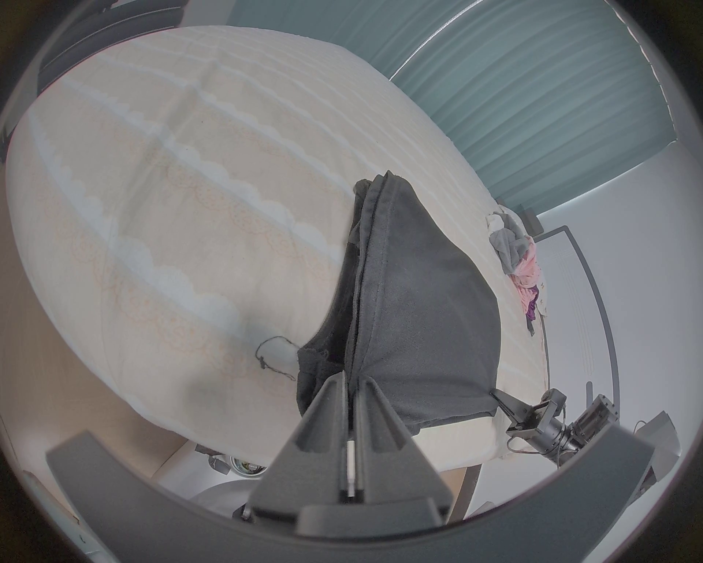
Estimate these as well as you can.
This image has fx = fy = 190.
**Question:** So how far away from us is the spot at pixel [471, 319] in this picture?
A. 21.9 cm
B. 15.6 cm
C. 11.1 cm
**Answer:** A

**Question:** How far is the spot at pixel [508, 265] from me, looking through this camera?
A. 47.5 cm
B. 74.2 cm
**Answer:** A

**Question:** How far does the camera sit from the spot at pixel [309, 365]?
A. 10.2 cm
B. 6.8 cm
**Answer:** A

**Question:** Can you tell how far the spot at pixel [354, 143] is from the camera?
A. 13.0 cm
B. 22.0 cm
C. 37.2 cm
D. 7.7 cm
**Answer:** B

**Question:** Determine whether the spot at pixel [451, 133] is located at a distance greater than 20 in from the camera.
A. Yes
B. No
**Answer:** A

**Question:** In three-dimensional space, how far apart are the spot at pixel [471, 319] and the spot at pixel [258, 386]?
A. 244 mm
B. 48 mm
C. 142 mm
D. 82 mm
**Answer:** A

